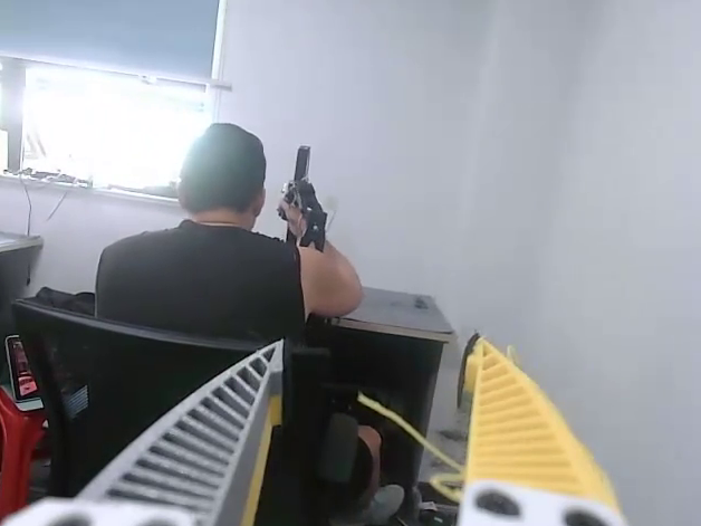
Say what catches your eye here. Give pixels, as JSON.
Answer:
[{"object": "small lit screen", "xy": [20, 370]}]

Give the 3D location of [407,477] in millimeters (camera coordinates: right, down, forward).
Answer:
(206, 770, 1839)

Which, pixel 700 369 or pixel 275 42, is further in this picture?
pixel 275 42

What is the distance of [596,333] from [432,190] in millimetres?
794

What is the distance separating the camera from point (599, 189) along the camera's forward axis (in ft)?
4.433

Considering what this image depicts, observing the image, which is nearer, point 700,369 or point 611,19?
point 700,369

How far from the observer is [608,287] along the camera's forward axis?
1259mm

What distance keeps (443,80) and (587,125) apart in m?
0.556

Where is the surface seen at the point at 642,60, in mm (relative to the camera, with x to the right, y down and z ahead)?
(715, -495, 1252)

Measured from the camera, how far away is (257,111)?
186.9cm

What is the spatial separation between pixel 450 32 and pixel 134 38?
46.02 inches

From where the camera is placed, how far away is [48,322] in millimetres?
678

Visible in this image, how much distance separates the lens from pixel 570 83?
5.314ft

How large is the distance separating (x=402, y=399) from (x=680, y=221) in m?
1.082

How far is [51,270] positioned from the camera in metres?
2.086

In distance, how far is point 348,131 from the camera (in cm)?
185.6

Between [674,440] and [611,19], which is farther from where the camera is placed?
[611,19]

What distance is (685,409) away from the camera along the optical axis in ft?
3.161
